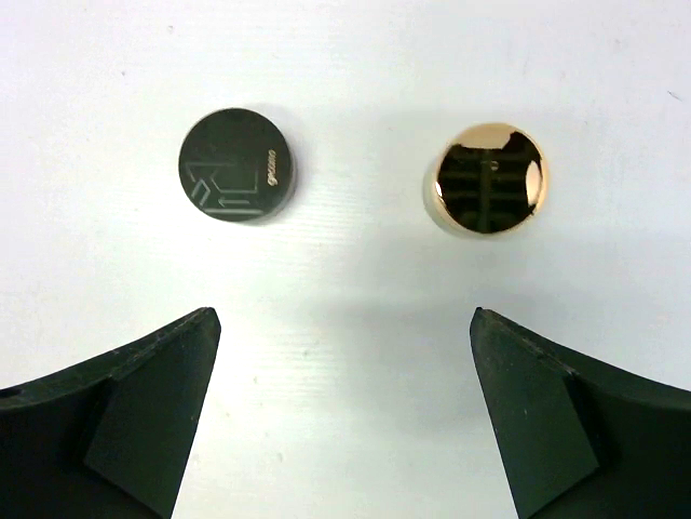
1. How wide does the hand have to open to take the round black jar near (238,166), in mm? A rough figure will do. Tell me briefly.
Roughly 62 millimetres.
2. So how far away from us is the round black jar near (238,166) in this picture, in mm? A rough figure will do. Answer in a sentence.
It's about 229 millimetres away.
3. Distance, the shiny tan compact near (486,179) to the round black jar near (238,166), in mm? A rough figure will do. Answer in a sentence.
I'd say 128 millimetres.
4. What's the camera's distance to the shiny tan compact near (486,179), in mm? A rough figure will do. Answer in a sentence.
It's 205 millimetres away.
